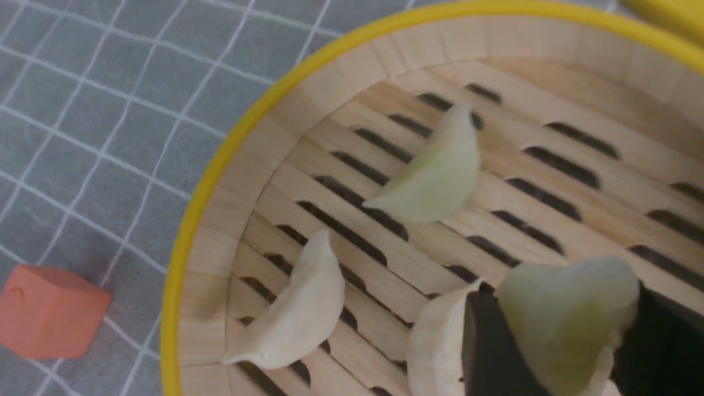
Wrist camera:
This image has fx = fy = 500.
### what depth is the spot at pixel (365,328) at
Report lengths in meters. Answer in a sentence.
Seen from the camera, the spot at pixel (365,328) lies at a depth of 0.200 m.

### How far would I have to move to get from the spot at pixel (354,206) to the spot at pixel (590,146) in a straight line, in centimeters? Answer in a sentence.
The 3D distance between the spot at pixel (354,206) and the spot at pixel (590,146) comes to 9.7 cm.

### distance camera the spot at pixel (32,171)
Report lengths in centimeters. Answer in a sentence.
The spot at pixel (32,171) appears at a camera distance of 30.9 cm.

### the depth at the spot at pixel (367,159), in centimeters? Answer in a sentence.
The spot at pixel (367,159) appears at a camera distance of 21.6 cm.

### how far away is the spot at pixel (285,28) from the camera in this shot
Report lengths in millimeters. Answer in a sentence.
From the viewpoint of this photo, the spot at pixel (285,28) is 286 mm away.

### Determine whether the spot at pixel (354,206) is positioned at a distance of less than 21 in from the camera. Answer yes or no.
Yes.

